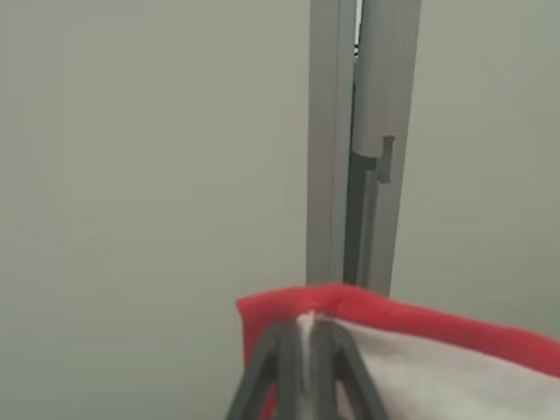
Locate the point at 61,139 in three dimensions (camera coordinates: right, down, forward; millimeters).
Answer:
(-132, -42, 401)

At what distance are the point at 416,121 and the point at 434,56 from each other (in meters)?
0.045

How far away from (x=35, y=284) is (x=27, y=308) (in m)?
0.020

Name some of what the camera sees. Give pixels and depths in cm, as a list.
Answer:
- metal door-frame post [368,46]: 43.7 cm

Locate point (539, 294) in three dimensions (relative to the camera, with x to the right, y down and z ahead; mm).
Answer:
(231, 74, 547)

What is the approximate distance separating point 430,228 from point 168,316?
213 millimetres

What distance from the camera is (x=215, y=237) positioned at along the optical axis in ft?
1.475

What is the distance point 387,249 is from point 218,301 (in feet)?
0.452

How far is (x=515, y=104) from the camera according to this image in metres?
0.474

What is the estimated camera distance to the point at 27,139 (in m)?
0.397

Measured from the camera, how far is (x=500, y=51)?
45.8cm

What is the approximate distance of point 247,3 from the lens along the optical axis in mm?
402

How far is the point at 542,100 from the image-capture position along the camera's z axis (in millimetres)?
478

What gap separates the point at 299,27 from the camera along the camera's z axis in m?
0.418

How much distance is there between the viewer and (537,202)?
51.0 cm
